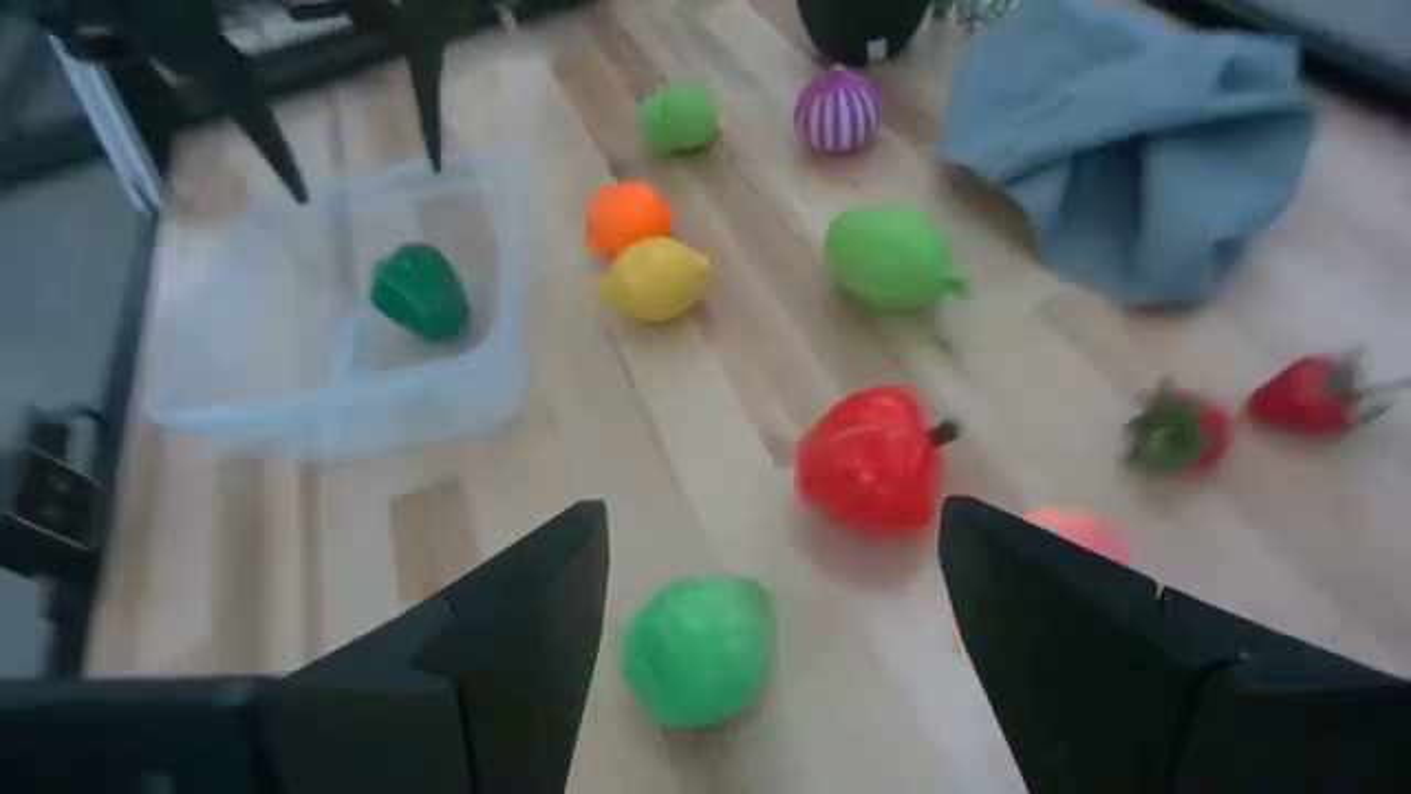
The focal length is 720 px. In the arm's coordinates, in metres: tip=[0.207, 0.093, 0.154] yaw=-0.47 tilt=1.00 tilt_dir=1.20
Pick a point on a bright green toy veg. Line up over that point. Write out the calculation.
Bright green toy veg: at (697, 642)
Where the gripper would land: (814, 755)
Offset right in the picture ≈ -0.036 m
Offset up in the picture ≈ 0.029 m
Picture right, in the arm's axes = (cos(yaw), sin(yaw)) = (cos(-0.47), sin(-0.47)) = (0.892, -0.453)
Picture up, in the arm's axes = (-sin(yaw), cos(yaw)) = (0.453, 0.892)
Move = offset right · picture right + offset up · picture up = -0.036 · (0.892, -0.453) + 0.029 · (0.453, 0.892) = (-0.019, 0.042) m
New position = tip + move = (0.207, 0.093) + (-0.019, 0.042) = (0.188, 0.135) m
Length of the move = √((-0.019)² + 0.042²) = 0.046 m
Lined up before moving (within 0.02 m)? 0.046 ≥ 0.02, so no
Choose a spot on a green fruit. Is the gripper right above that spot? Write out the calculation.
Green fruit: at (419, 294)
Where the gripper would land: (814, 755)
Offset right in the picture ≈ -0.189 m
Offset up in the picture ≈ 0.222 m
Picture right, in the arm's axes = (cos(yaw), sin(yaw)) = (cos(-0.47), sin(-0.47)) = (0.892, -0.453)
Picture up, in the arm's axes = (-sin(yaw), cos(yaw)) = (0.453, 0.892)
Move = offset right · picture right + offset up · picture up = -0.189 · (0.892, -0.453) + 0.222 · (0.453, 0.892) = (-0.068, 0.284) m
New position = tip + move = (0.207, 0.093) + (-0.068, 0.284) = (0.139, 0.377) m
Length of the move = √((-0.068)² + 0.284²) = 0.292 m
Lined up (within 0.02 m)? 0.292 ≥ 0.02, so no
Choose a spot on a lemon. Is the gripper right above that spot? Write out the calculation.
Lemon: at (653, 285)
Where the gripper would land: (814, 755)
Offset right in the picture ≈ -0.063 m
Offset up in the picture ≈ 0.217 m
Picture right, in the arm's axes = (cos(yaw), sin(yaw)) = (cos(-0.47), sin(-0.47)) = (0.892, -0.453)
Picture up, in the arm's axes = (-sin(yaw), cos(yaw)) = (0.453, 0.892)
Move = offset right · picture right + offset up · picture up = -0.063 · (0.892, -0.453) + 0.217 · (0.453, 0.892) = (0.042, 0.222) m
New position = tip + move = (0.207, 0.093) + (0.042, 0.222) = (0.249, 0.315) m
Length of the move = √(0.042² + 0.222²) = 0.226 m
Lined up (within 0.02 m)? 0.226 ≥ 0.02, so no
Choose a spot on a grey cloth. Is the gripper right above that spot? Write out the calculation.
Grey cloth: at (1129, 120)
Where the gripper would land: (814, 755)
Offset right in the picture ≈ 0.178 m
Offset up in the picture ≈ 0.269 m
Picture right, in the arm's axes = (cos(yaw), sin(yaw)) = (cos(-0.47), sin(-0.47)) = (0.892, -0.453)
Picture up, in the arm's axes = (-sin(yaw), cos(yaw)) = (0.453, 0.892)
Move = offset right · picture right + offset up · picture up = 0.178 · (0.892, -0.453) + 0.269 · (0.453, 0.892) = (0.281, 0.159) m
New position = tip + move = (0.207, 0.093) + (0.281, 0.159) = (0.488, 0.252) m
Length of the move = √(0.281² + 0.159²) = 0.323 m
Lined up (within 0.02 m)? 0.323 ≥ 0.02, so no
